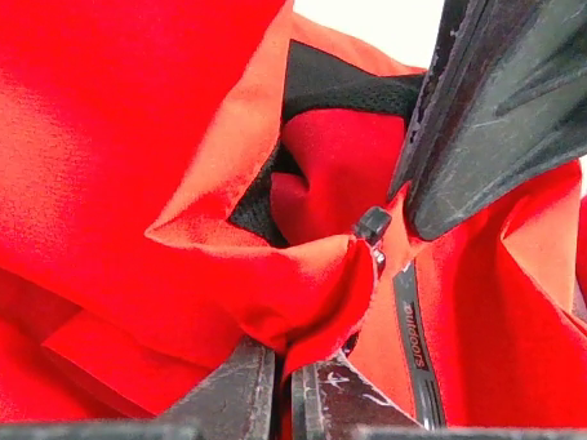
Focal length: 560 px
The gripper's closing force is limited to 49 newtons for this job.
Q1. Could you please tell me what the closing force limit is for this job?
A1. The closing force limit is 49 newtons.

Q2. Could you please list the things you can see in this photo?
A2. I can see red fabric, black mesh material, a zipper slider with a dark pull tab, and dark gripper jaws.

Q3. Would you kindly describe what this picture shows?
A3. This is a close-up of a bright red garment or similar fabric item, with dark gripper jaws at the bottom edge and another worn dark gripper finger reaching in from the upper right.

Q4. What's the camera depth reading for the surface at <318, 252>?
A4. 10.5 cm

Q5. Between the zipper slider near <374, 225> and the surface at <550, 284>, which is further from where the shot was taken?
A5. The surface at <550, 284>

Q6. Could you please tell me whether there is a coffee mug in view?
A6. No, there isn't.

